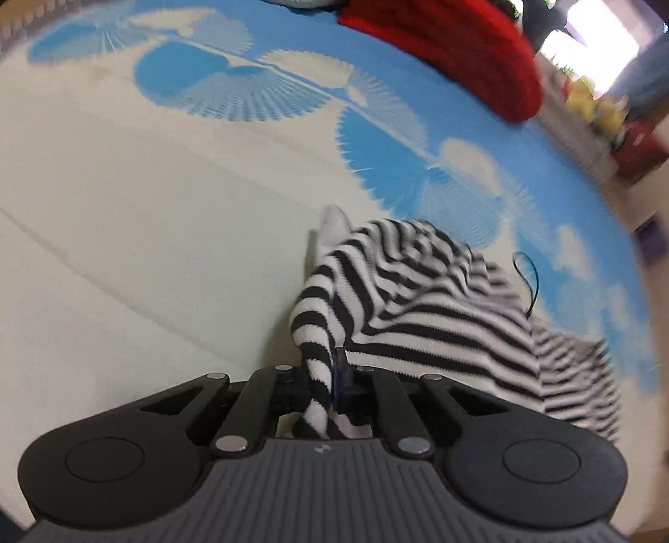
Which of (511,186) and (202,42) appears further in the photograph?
(511,186)

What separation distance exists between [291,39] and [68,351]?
0.53 metres

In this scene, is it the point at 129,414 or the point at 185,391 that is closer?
the point at 129,414

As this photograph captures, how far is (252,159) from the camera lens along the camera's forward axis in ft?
0.86

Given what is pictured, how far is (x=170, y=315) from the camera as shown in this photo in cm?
18.4

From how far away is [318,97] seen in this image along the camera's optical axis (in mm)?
347

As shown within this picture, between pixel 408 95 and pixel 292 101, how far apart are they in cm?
24.7

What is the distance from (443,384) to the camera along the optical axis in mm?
89

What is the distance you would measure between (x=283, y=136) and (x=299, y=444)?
29.5 centimetres

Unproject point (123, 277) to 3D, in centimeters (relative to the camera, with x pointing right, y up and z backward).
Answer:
(-13.8, 0.1, -18.0)

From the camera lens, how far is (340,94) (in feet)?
1.22

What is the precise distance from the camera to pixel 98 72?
238mm

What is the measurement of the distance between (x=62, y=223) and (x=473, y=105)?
0.78m

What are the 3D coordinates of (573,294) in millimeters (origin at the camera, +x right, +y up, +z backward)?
(425, -26, -417)

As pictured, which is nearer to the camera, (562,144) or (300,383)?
(300,383)

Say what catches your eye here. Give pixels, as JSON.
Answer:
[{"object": "black-and-white striped garment", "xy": [418, 301]}]

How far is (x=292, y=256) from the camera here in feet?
0.78

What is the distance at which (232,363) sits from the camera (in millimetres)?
187
